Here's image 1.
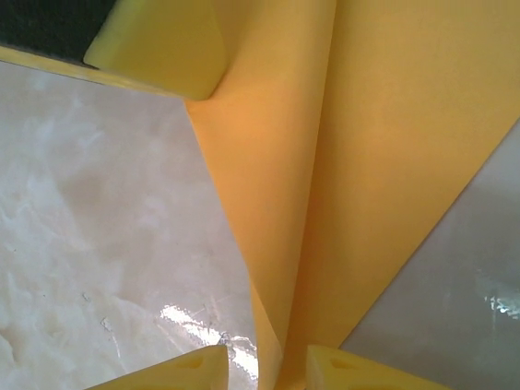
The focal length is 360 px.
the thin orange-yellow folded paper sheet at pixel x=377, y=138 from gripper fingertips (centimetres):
7.3
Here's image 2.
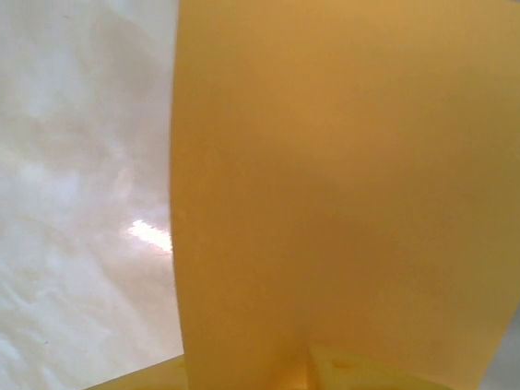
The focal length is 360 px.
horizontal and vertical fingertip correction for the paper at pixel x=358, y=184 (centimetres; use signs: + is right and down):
(2.3, -4.1)
